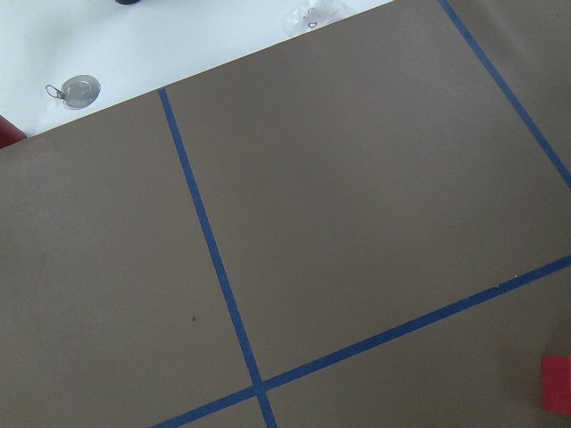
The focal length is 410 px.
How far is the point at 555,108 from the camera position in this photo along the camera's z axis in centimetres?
49.4

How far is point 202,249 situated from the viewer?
1.573 ft

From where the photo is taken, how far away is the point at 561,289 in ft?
1.41

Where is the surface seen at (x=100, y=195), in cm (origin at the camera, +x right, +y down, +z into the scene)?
(-23.0, -2.5, 51.4)

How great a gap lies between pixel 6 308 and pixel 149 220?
0.19 metres

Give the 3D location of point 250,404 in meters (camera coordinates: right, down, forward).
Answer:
(-0.036, 0.192, 0.422)

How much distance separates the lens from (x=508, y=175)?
18.63 inches

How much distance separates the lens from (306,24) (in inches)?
27.19

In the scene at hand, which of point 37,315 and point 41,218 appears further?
point 41,218

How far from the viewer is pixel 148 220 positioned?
19.59 inches

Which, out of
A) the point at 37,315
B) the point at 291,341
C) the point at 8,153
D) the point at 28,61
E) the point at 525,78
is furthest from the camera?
the point at 28,61

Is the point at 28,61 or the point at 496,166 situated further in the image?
the point at 28,61

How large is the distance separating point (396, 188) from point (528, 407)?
0.26m

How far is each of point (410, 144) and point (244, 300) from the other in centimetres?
26.8

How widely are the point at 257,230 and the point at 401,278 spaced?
6.68 inches

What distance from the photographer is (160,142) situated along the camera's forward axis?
0.53 meters

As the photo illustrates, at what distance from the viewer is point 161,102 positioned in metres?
0.55

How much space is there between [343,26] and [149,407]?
52.4 centimetres

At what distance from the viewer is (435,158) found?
1.602 feet

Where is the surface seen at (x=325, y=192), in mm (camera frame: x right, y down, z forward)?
(47, -28, 488)

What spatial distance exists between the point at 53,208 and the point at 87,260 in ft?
0.29

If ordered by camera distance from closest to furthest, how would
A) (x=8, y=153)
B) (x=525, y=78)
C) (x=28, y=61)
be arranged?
1. (x=525, y=78)
2. (x=8, y=153)
3. (x=28, y=61)

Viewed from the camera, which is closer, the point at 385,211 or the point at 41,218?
the point at 385,211
